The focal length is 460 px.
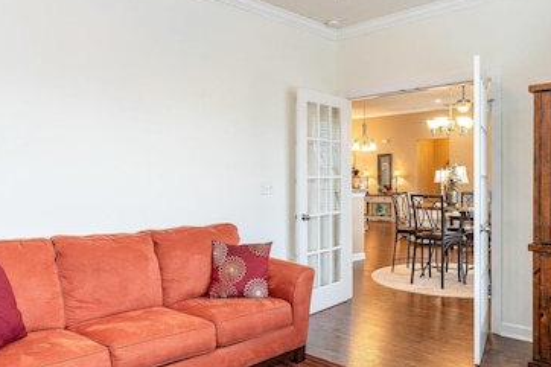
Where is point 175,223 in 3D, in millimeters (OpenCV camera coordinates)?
(-772, 315, 3840)

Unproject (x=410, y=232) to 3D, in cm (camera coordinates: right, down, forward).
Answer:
(182, 66, 607)

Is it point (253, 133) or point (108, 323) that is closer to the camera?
point (108, 323)

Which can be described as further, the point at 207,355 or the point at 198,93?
the point at 198,93

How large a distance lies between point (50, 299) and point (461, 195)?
6.20 meters

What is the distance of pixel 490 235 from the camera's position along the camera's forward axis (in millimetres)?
3691

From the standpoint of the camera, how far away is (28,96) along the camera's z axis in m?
3.16

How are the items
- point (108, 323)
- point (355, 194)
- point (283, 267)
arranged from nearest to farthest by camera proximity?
point (108, 323) → point (283, 267) → point (355, 194)

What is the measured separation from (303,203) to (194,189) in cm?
109

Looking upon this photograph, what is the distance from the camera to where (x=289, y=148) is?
4688 mm

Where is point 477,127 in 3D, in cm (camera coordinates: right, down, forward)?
(141, -39, 308)

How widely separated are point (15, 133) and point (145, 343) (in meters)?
1.57

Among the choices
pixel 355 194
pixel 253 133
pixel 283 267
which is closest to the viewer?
pixel 283 267

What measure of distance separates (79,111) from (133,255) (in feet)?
3.44

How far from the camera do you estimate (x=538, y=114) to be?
2993 mm

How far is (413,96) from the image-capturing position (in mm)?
8768

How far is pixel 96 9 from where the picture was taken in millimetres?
3437

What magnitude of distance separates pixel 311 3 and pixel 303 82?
2.67ft

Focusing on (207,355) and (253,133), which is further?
(253,133)

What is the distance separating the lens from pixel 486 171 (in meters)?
3.57

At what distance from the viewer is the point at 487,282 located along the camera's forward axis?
146 inches

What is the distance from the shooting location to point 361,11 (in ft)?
14.4

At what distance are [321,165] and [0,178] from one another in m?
2.75
